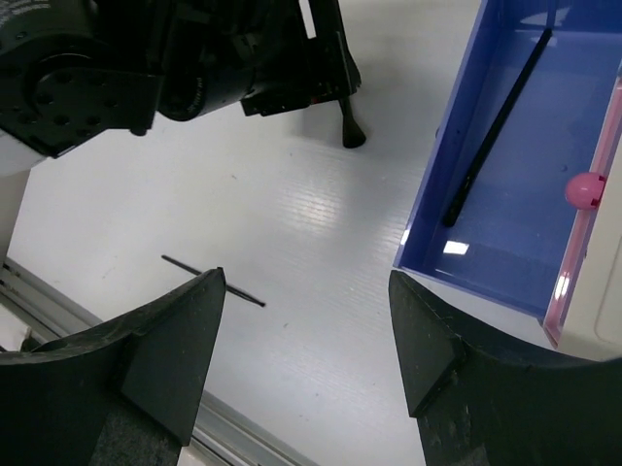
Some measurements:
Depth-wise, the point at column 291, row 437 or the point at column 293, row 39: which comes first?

point at column 293, row 39

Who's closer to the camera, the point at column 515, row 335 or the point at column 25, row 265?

point at column 515, row 335

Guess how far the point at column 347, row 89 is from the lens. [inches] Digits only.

12.0

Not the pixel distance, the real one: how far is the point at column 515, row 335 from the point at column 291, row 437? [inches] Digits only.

9.1

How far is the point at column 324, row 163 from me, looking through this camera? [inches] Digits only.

15.4

